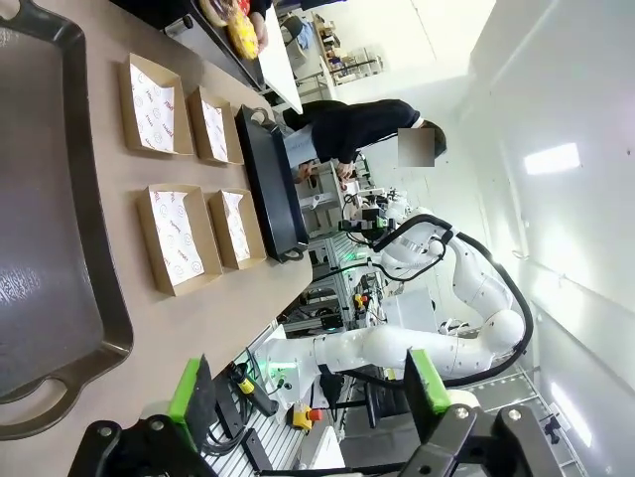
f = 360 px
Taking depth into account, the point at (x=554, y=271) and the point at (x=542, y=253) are 28 cm apart.
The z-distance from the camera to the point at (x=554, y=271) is 288 cm.
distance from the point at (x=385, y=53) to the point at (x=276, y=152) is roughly 424 cm
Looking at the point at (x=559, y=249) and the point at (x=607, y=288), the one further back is the point at (x=559, y=249).
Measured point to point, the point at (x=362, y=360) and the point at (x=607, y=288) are 224 cm apart.
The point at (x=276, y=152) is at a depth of 103 cm.
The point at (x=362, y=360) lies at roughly 94 cm from the camera.
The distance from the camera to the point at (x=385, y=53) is 440 cm.
